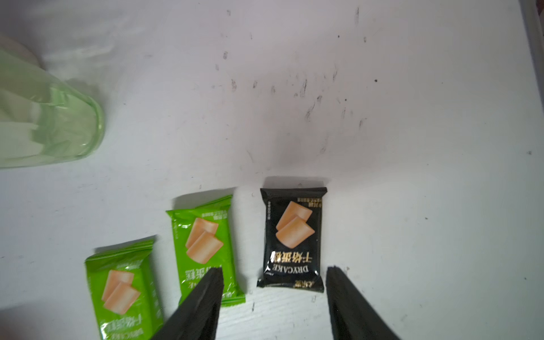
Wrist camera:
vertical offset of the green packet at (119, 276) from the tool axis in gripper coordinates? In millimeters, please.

down: 47 mm

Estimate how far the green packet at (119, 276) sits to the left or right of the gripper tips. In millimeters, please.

left: 117 mm

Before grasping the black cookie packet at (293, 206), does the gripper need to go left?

no

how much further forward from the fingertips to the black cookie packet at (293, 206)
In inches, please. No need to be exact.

2 in

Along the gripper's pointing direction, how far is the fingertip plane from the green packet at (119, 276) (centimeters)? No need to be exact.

3 cm

